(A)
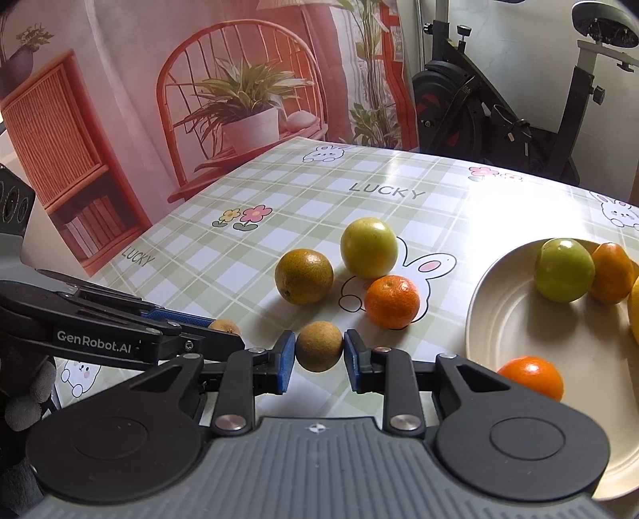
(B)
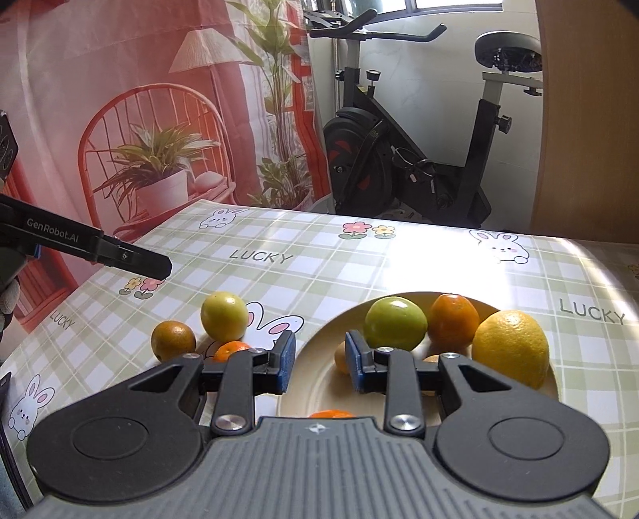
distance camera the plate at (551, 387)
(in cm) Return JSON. {"result_cm": 14.0}
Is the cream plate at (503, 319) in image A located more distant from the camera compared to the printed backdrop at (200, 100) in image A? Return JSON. {"result": false}
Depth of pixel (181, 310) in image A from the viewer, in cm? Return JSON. {"result_cm": 25.5}
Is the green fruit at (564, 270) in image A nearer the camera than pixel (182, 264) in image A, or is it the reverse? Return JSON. {"result": "green fruit at (564, 270) in image A"}
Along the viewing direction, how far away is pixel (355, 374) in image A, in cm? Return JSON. {"result_cm": 9.8}
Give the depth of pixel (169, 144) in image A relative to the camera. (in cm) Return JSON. {"result_cm": 55.1}
